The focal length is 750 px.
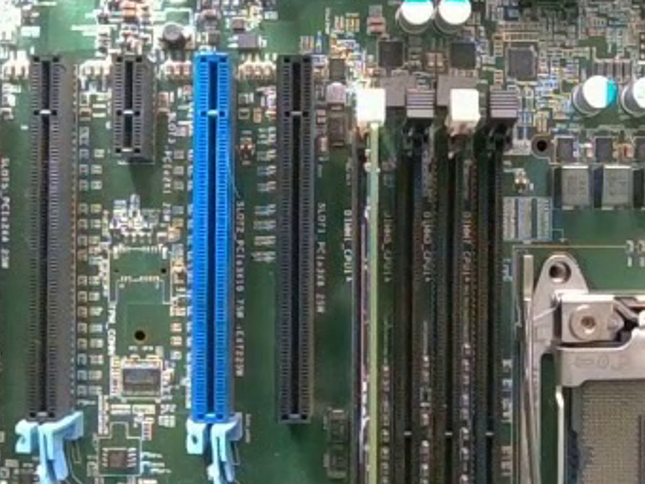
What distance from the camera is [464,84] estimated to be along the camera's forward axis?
191mm

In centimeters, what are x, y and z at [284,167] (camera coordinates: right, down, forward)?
(-0.9, -1.9, 18.8)

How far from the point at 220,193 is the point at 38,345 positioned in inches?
2.34

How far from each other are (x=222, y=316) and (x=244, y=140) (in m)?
0.046

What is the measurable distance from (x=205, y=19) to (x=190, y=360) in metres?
0.089

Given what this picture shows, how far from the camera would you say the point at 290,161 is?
0.616ft

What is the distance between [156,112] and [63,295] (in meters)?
0.053

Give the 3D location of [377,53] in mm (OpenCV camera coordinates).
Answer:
(14, -49, 194)

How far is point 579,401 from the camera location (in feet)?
0.620

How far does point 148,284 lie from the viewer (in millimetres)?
194

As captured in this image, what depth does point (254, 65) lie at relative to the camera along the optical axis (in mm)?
194

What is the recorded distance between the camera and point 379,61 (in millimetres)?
194

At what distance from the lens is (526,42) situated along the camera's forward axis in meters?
0.193

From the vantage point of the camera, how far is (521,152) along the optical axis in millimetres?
193
